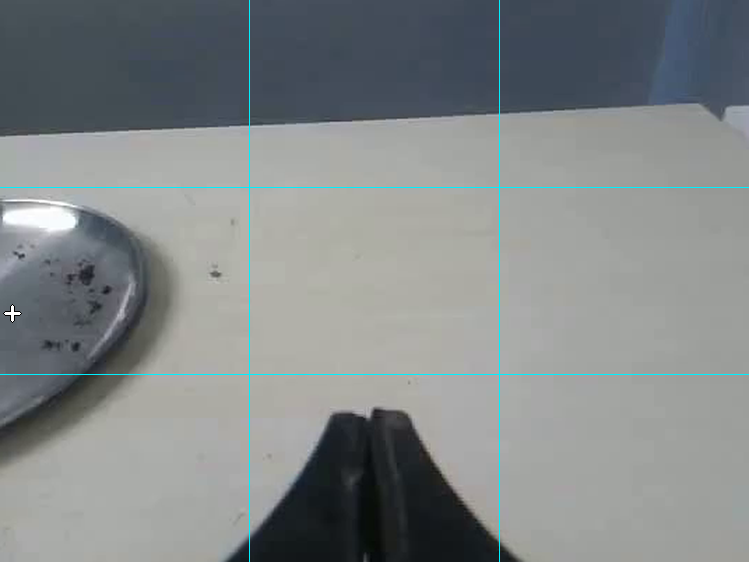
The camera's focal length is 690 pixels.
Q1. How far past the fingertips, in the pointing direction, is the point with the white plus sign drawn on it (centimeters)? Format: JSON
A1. {"estimate_cm": 30.2}

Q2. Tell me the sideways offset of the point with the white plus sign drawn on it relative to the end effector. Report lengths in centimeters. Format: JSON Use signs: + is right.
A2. {"right_cm": -22.3}

